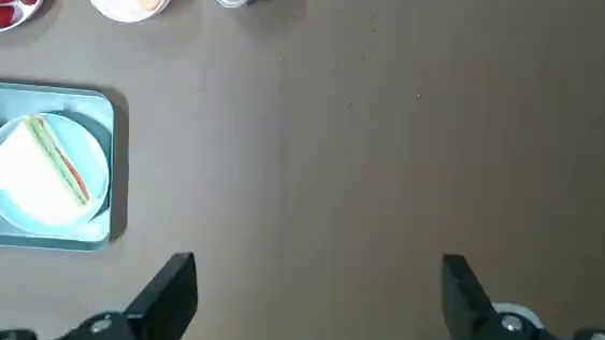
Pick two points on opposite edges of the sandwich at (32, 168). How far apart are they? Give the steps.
True span ~ 15.7 cm
Edge pixels: (11, 132), (65, 223)
Span in the image = sqrt((65 - 11)**2 + (223 - 132)**2) = 106 px
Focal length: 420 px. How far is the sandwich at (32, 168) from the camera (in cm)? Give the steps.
Distance = focal length * true span / span in the image = 420 * 15.7 / 106 = 62.2 cm
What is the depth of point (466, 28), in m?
0.619
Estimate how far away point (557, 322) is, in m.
0.668
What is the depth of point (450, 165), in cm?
64.1
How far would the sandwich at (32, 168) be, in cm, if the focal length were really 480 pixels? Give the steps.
Distance = focal length * true span / span in the image = 480 * 15.7 / 106 = 71.1 cm
